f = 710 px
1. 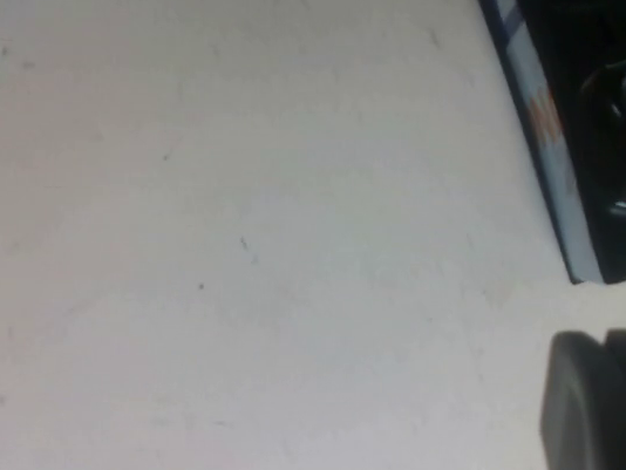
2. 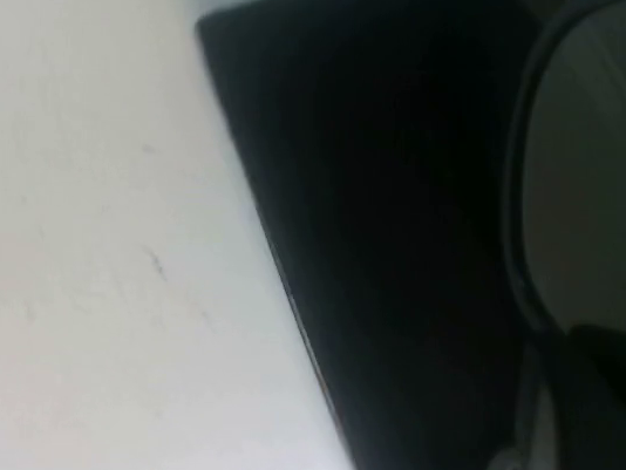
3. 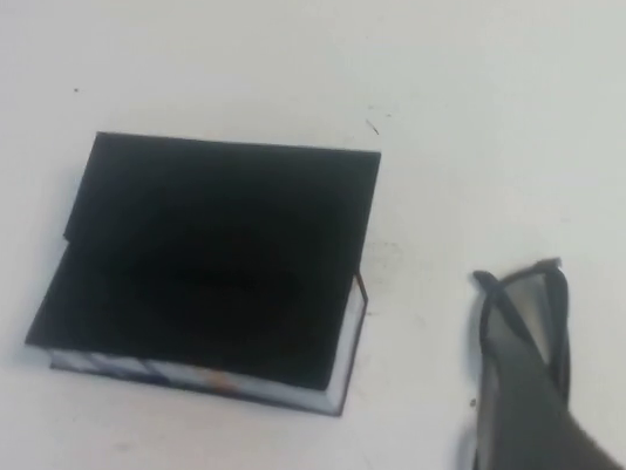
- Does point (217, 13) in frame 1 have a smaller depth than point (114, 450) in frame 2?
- nope
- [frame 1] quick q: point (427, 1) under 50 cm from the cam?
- yep
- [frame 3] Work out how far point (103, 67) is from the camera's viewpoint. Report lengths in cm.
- 52.8 cm
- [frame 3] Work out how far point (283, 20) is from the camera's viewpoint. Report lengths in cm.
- 51.0 cm
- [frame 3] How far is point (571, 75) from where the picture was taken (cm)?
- 43.0 cm
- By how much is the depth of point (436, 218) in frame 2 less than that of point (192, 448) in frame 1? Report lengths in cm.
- 5.9 cm
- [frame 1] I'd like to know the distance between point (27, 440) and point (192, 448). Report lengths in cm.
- 6.5 cm
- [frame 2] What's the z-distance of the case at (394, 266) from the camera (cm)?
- 21.8 cm
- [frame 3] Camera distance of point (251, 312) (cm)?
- 35.4 cm
